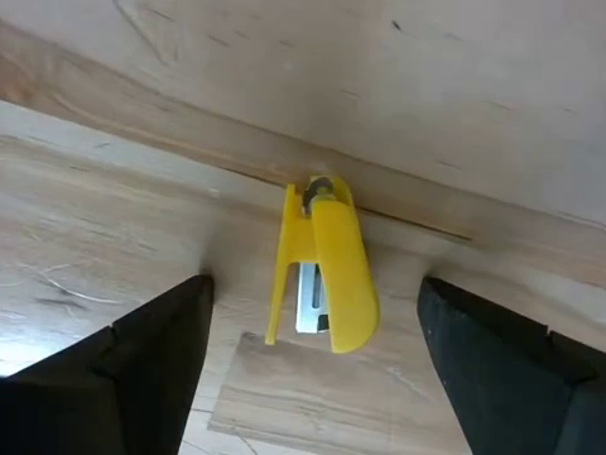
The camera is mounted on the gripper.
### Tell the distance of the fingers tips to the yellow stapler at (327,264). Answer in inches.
1.2 in

